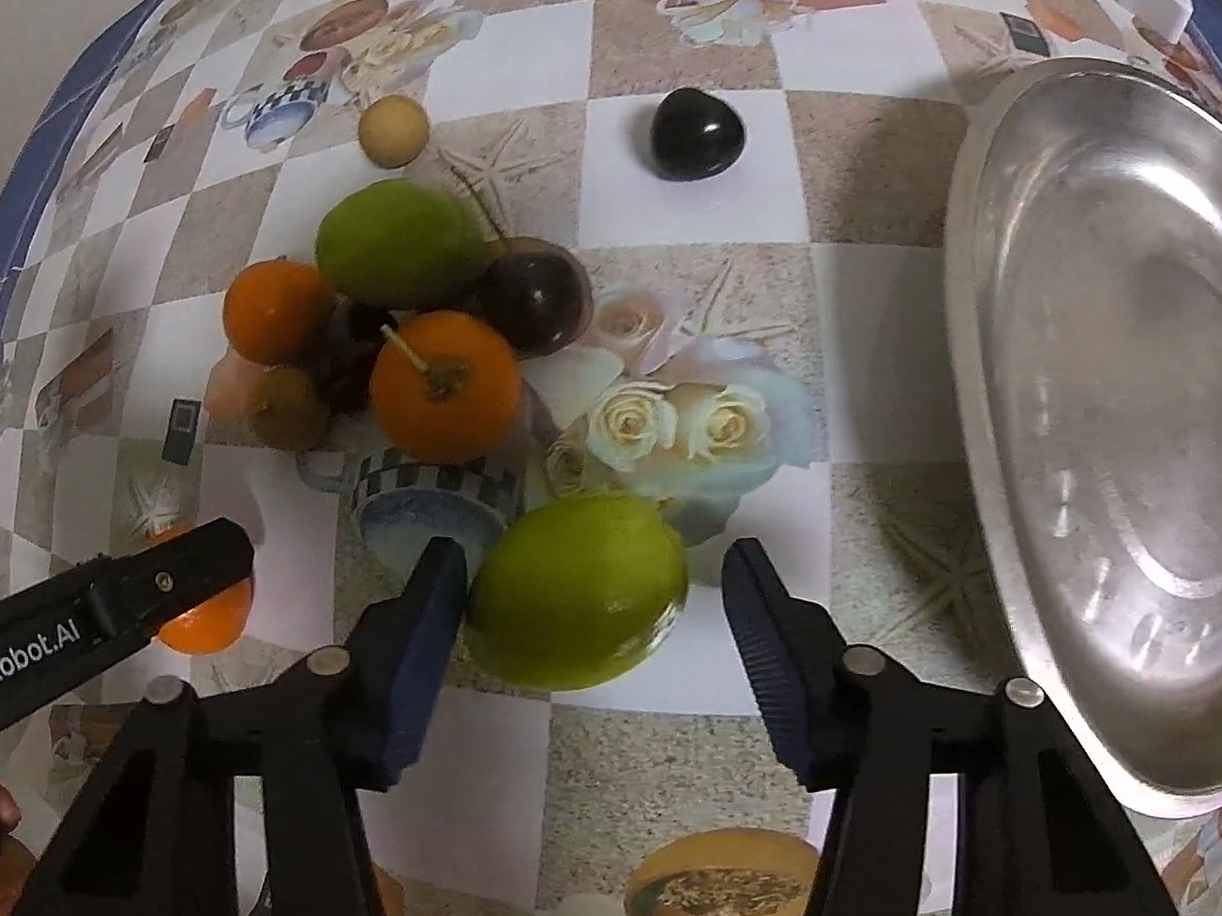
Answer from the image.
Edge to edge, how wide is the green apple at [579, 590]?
44 millimeters.
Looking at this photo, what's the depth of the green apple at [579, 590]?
103 millimeters.
